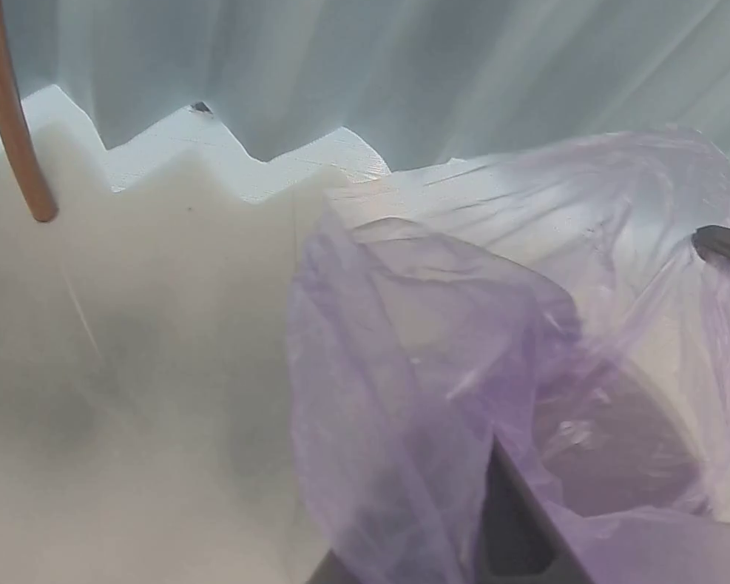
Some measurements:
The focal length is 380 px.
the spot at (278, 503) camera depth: 307 mm.
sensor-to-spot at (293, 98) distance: 359 mm.
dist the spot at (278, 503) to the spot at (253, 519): 24 mm.
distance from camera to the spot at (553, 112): 460 mm.
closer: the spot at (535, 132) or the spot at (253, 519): The spot at (253, 519).
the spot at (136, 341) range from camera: 332 mm.
